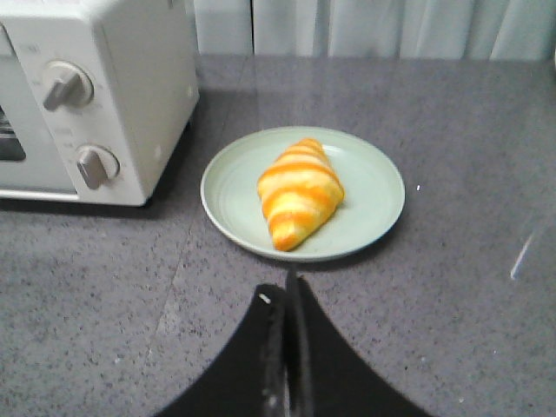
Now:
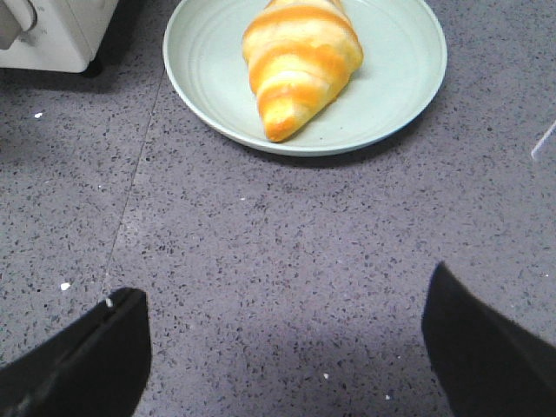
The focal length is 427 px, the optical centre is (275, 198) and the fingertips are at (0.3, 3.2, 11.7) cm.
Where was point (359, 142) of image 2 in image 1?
[344, 251]
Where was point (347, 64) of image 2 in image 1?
[332, 199]
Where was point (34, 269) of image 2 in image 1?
[94, 348]
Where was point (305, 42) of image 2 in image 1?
[302, 184]
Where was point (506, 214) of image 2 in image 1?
[460, 305]
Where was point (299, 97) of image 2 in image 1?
[298, 220]
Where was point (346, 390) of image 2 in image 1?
out of view
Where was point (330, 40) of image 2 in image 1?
[319, 183]
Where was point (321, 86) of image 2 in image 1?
[314, 213]
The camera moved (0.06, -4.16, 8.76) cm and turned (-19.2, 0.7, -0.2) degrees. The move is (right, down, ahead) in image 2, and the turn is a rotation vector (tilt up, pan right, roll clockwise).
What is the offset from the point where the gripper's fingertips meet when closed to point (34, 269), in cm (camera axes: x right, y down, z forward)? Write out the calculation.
Match in image 1: (94, 348)
Lens distortion: small
Without the rotation = (94, 348) rotated by (19.2, -0.7, 0.2) degrees = (98, 199)
Parallax in y = 199 - 269 = -70 px
Pixels from centre = 199 - 198 = 1 px
Depth = (focal length * move down - pixels from centre * move ahead) / parallax = (427 * (-4.16) - 1 * 8.76) / (-70) = (-1776.32 - 8.76) / (-70) = -1785.08 / (-70) = 25.5 cm
Right of the camera: about -14.2 cm
Down from the camera: about 4.2 cm
From the fingertips = (right, down, depth) - fingertips = (-14.2, 4.2, 25.5) - (0.3, 3.2, 11.7) = (-14.5, 1.0, 13.8) cm
Between the fingers? no
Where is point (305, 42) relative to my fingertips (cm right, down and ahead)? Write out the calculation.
Match in image 1: (302, 184)
Lens distortion: small
Without the rotation = (302, 184) rotated by (19.2, -0.7, 0.2) degrees = (299, 34)
Parallax in y = 34 - 42 = -8 px, too small to triangulate
Depth by eye: about 27.3 cm
Right of the camera = (x - centre x) * depth / focal length = (305 - 275) * 27.3 / 427 = 1.9 cm
Down from the camera = (y - centre y) * depth / focal length = (42 - 198) * 27.3 / 427 = -10.0 cm
From the fingertips = (right, down, depth) - fingertips = (1.9, -10.0, 27.3) - (0.3, 3.2, 11.7) = (1.6, -13.2, 15.6) cm
Between the fingers? no
